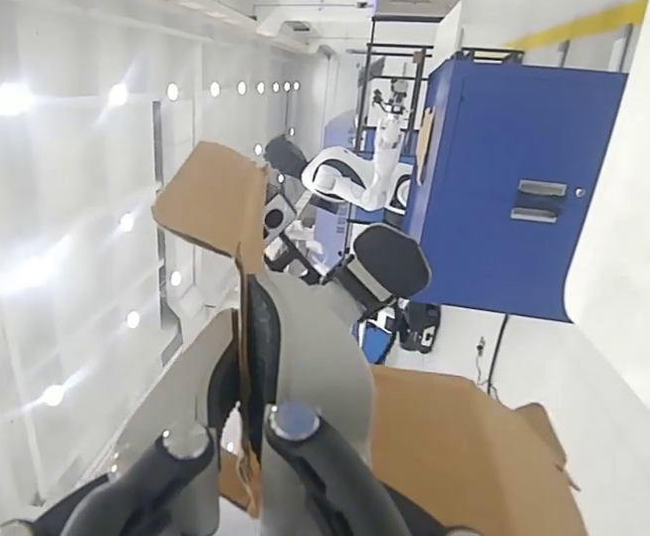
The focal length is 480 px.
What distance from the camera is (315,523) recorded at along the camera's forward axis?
78 mm

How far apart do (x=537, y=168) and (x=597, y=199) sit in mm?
637

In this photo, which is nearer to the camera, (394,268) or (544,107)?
(394,268)

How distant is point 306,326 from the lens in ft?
0.34

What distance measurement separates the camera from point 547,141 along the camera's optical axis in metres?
1.25

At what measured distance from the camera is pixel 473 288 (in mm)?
1382

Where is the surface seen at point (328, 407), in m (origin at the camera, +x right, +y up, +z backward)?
(0.002, -0.027, -0.094)

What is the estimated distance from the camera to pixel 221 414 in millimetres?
102

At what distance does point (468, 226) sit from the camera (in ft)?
4.40

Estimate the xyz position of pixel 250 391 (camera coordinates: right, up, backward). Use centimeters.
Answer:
(-1.6, -2.9, -11.2)

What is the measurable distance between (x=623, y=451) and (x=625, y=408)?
0.427 ft

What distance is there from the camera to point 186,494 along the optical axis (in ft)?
0.25

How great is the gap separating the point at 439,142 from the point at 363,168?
111.7 cm

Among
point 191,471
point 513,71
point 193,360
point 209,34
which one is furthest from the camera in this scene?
point 209,34

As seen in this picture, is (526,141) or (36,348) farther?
(36,348)

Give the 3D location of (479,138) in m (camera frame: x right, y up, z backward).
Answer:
(0.374, 0.316, -1.275)

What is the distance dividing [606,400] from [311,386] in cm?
183.8

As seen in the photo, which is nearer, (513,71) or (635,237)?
(635,237)

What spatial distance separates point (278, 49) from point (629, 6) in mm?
6875

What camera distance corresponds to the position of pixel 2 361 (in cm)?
407.3

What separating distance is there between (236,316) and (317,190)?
2.28 metres

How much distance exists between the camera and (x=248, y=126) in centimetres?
820.7

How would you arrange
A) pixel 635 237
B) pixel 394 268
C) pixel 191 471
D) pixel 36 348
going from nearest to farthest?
pixel 191 471 < pixel 394 268 < pixel 635 237 < pixel 36 348
